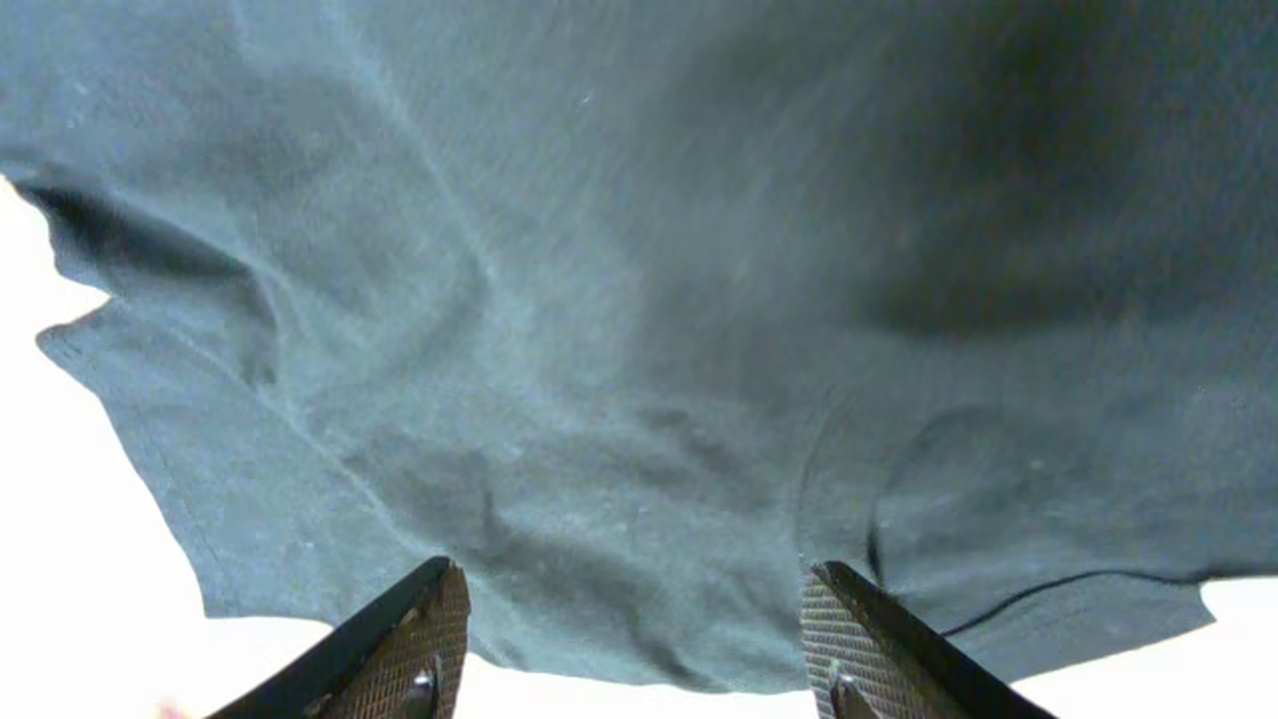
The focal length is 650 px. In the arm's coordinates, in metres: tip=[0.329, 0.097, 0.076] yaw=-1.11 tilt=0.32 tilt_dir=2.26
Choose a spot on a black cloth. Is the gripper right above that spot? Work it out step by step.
Black cloth: pixel (649, 300)
Going straight down, the gripper lands at: (736, 341)
Error right in the image: about -0.024 m
Error up in the image: about 0.008 m
Image right, in the arm's axes = (cos(yaw), sin(yaw)) = (cos(-1.11), sin(-1.11)) = (0.445, -0.896)
Image up, in the arm's axes = (-sin(yaw), cos(yaw)) = (0.896, 0.445)
Move = error right * image right + error up * image up = -0.024 * (0.445, -0.896) + 0.008 * (0.896, 0.445) = (-0.004, 0.025) m
New position = tip + move = (0.329, 0.097) + (-0.004, 0.025) = (0.325, 0.122) m
Length of the move = sqrt((-0.004)^2 + 0.025^2) = 0.025 m
Lined up (within 0.02 m)? 0.025 >= 0.02, so no
